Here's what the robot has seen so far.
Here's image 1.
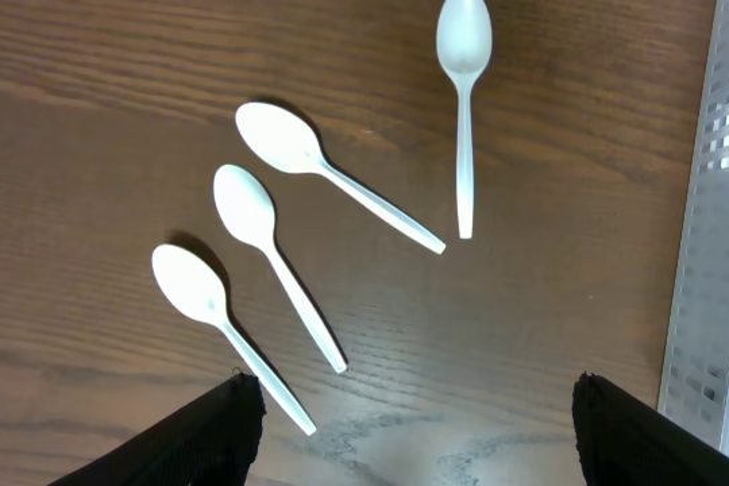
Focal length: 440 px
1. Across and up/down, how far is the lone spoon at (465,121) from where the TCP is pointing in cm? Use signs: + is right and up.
3.7, 1.4
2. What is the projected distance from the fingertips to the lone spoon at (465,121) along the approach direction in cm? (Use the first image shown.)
23.9
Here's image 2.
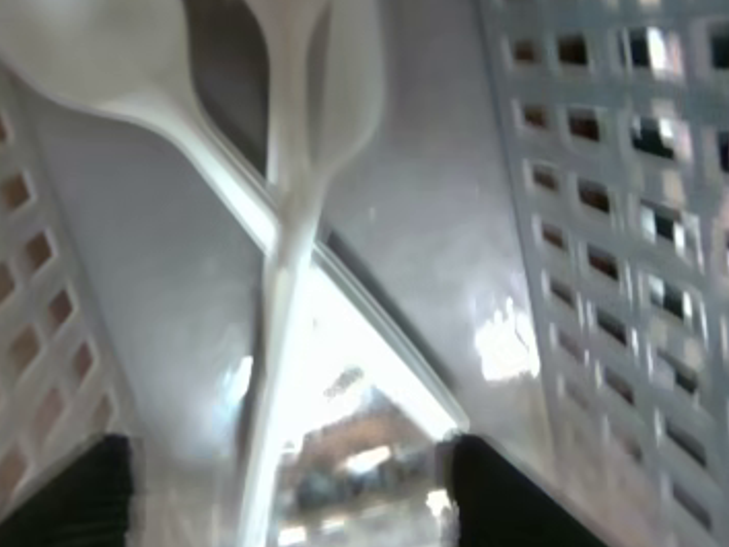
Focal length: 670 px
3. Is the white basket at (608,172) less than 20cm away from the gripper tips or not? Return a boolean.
true
